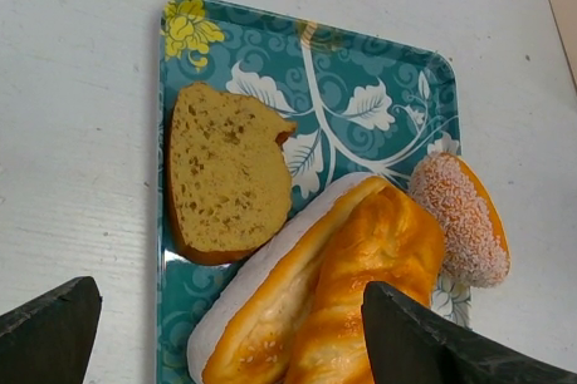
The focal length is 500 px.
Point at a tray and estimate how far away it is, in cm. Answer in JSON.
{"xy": [371, 102], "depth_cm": 41.2}
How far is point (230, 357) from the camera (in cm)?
29.3
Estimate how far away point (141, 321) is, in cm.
32.0
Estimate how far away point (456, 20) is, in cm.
47.0
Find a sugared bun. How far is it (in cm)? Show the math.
Location: (444, 186)
Endpoints: (430, 154), (491, 285)
Apparent span = sqrt((491 - 430)^2 + (285 - 154)^2) = 145 px
True span ≈ 11.1 cm
Distance from the camera = focal length * true span / apparent span = 500 * 11.1 / 145 = 38.3 cm
